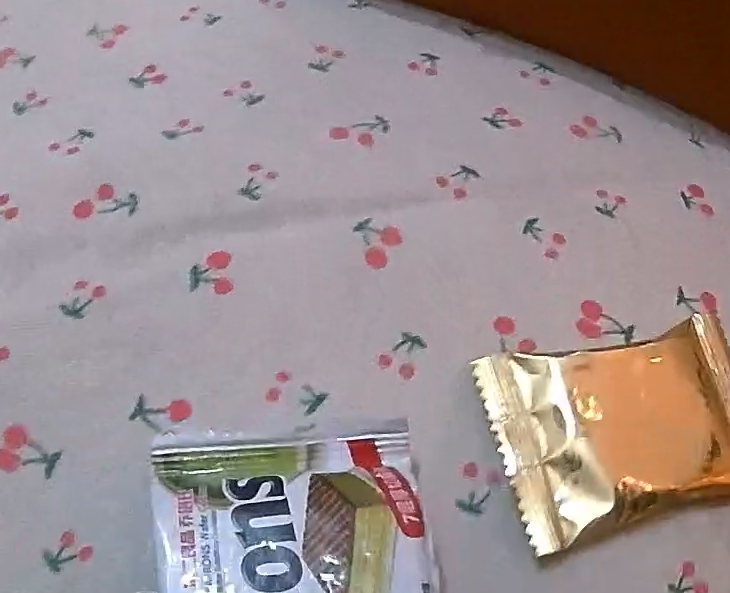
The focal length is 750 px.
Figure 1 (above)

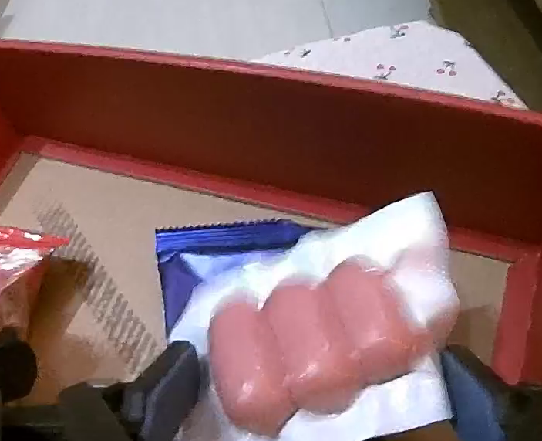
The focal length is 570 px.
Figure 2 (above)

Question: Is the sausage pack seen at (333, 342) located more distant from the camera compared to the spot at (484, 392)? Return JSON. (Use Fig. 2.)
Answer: {"estimate": true}

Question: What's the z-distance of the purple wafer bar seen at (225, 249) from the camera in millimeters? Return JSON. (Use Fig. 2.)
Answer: {"estimate_mm": 215}

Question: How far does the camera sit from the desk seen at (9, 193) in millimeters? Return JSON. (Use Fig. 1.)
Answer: {"estimate_mm": 208}

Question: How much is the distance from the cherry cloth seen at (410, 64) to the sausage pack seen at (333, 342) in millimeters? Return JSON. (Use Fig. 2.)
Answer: {"estimate_mm": 206}

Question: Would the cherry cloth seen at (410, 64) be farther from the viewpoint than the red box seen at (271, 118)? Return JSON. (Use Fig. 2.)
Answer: {"estimate": true}

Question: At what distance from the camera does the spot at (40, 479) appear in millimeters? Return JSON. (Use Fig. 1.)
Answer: {"estimate_mm": 166}

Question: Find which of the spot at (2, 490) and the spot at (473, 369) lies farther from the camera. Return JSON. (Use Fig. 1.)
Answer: {"estimate": "spot at (473, 369)"}

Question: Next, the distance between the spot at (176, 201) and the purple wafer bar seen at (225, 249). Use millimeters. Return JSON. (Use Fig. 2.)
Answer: {"estimate_mm": 49}

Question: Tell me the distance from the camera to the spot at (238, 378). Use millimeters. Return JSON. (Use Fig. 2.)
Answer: {"estimate_mm": 122}

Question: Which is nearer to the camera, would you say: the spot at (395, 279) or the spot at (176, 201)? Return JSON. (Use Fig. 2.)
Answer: {"estimate": "spot at (395, 279)"}

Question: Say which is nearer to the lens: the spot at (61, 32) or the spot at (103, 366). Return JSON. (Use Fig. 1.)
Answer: {"estimate": "spot at (103, 366)"}

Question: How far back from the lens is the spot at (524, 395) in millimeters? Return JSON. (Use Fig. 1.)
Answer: {"estimate_mm": 185}

